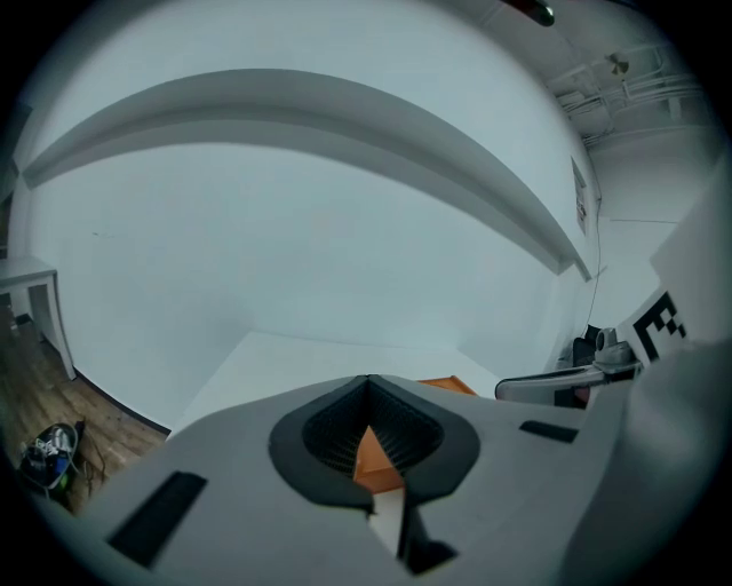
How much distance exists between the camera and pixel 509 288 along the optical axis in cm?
75.3

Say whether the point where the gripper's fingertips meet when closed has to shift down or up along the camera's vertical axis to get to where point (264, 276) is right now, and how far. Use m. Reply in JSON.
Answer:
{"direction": "up", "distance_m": 0.101}

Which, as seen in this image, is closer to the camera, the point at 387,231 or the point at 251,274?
the point at 251,274

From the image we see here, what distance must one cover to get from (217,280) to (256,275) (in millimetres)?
130

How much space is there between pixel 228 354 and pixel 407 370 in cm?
57.8

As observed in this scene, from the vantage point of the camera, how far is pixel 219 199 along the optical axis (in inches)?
15.18

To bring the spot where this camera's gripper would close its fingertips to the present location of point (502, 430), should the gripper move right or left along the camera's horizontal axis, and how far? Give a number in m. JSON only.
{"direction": "right", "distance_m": 0.041}

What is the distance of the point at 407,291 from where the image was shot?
23.26 inches

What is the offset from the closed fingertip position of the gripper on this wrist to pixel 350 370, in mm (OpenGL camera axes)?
(-48, -144, -305)

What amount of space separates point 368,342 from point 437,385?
0.319m

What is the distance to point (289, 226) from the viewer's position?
18.10 inches

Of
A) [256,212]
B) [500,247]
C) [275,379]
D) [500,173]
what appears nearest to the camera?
[275,379]

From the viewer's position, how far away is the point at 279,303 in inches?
19.17

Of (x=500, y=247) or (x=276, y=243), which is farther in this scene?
(x=500, y=247)

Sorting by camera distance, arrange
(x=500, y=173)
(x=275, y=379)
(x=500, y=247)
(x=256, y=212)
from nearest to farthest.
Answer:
(x=275, y=379) → (x=256, y=212) → (x=500, y=173) → (x=500, y=247)

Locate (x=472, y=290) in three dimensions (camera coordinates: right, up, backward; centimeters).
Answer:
(45.9, 1.1, -67.4)

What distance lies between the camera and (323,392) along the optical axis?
8.2cm

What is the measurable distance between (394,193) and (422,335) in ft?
1.721

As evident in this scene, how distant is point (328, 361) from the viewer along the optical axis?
0.432 meters

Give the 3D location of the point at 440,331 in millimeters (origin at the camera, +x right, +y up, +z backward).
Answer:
(303, -158, -660)

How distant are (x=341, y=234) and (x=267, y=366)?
0.409 metres

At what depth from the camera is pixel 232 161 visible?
372mm

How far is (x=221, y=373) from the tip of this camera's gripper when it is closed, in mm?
352

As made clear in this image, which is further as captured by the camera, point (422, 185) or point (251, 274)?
point (422, 185)

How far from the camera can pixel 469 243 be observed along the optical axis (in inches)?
24.96

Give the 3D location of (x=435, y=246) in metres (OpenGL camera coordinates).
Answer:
(0.251, 0.168, -0.593)

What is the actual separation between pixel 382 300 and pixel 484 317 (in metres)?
0.538
